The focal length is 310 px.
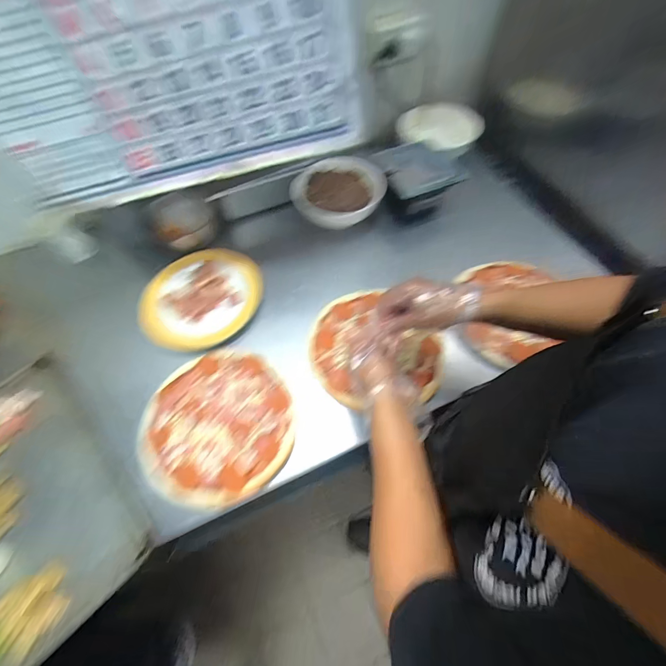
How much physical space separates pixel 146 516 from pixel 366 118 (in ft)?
4.001

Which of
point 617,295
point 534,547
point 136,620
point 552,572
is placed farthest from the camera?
point 136,620

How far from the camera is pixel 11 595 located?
1.459 feet

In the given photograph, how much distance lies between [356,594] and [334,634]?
14.0 centimetres

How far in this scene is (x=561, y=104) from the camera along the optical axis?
2.863 ft

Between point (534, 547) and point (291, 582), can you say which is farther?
point (291, 582)

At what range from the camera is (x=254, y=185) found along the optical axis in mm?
734

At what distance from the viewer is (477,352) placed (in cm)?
59.6

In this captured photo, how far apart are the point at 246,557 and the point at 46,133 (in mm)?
1382

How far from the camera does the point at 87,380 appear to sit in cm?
58.6

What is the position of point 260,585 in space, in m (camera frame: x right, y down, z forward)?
(-0.275, 0.951, 1.160)

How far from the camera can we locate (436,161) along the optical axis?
853 mm

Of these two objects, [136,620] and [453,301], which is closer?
[453,301]

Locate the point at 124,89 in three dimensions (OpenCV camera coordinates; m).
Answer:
(-0.291, -0.340, 0.430)

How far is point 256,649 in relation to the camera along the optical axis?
1.063 metres

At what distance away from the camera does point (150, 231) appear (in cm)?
67.4

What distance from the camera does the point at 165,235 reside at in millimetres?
694

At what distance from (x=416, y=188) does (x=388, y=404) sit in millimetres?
561

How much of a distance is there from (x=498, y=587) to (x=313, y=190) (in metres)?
0.764

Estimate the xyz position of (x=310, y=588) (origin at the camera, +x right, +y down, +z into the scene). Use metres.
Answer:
(-0.085, 0.967, 1.168)

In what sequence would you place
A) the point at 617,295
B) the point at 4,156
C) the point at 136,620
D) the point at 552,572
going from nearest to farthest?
the point at 552,572 → the point at 617,295 → the point at 4,156 → the point at 136,620

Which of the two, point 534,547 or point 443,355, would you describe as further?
point 443,355

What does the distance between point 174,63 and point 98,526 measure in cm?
69.9
